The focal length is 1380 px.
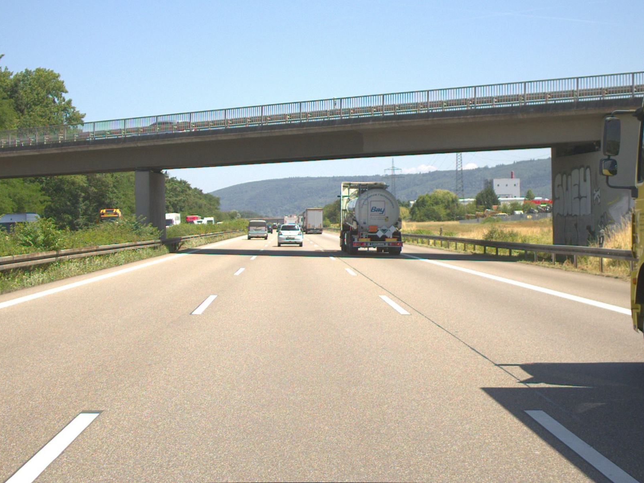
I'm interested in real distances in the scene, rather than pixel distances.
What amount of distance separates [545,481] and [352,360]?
23.4 ft

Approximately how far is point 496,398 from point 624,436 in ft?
7.26

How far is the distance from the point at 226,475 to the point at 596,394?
5.10m

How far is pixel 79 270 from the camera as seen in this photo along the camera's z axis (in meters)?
37.8

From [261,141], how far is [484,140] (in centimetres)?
1359

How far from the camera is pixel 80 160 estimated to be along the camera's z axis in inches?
3141

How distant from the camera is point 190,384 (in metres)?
13.1

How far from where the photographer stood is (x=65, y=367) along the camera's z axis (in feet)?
47.2

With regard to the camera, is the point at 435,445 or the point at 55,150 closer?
the point at 435,445

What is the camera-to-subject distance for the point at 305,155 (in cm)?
6882

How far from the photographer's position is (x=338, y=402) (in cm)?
1171

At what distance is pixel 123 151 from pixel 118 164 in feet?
2.92

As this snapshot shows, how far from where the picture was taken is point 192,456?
903 centimetres

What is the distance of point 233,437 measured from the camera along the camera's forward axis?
9.85 meters

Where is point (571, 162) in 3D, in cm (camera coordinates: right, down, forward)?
(1200, -375, 6635)

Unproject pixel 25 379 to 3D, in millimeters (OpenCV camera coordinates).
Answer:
(-2894, 1338, 13434)

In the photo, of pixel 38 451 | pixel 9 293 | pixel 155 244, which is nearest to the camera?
pixel 38 451

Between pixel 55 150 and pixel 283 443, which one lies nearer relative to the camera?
pixel 283 443

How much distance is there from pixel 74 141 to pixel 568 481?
7114 centimetres

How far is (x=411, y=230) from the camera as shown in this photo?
66.6 metres

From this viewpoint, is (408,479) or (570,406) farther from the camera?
(570,406)

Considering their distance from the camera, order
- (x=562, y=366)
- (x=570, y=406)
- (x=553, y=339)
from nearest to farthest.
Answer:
(x=570, y=406) < (x=562, y=366) < (x=553, y=339)

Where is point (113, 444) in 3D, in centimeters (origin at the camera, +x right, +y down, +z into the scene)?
(-143, 139, 944)
